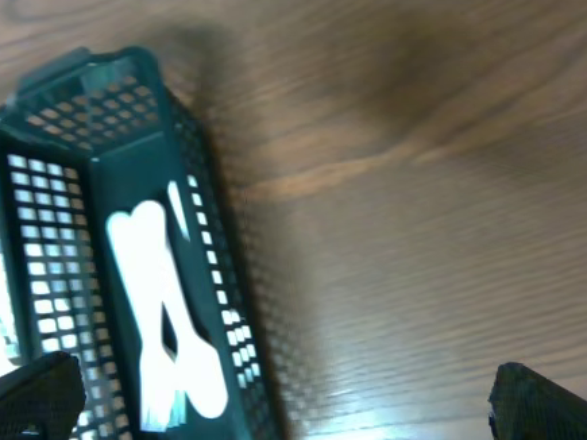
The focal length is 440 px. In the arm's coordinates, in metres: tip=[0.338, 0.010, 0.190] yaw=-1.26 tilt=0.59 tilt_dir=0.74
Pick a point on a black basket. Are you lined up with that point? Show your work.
Black basket: pixel (93, 136)
Where the gripper would land: (366, 317)
Gap right in the picture ≈ -0.190 m
Gap up in the picture ≈ 0.125 m
Picture right, in the arm's axes = (cos(yaw), sin(yaw)) = (cos(-1.26), sin(-1.26)) = (0.306, -0.952)
Picture up, in the arm's axes = (-sin(yaw), cos(yaw)) = (0.952, 0.306)
Move = gap right × picture right + gap up × picture up = -0.190 × (0.306, -0.952) + 0.125 × (0.952, 0.306) = (0.061, 0.219) m
Goal = tip + move = (0.338, 0.010) + (0.061, 0.219) = (0.399, 0.229) m
Distance to move = √(0.061² + 0.219²) = 0.227 m
Lined up (within 0.02 m)? 0.227 ≥ 0.02, so no
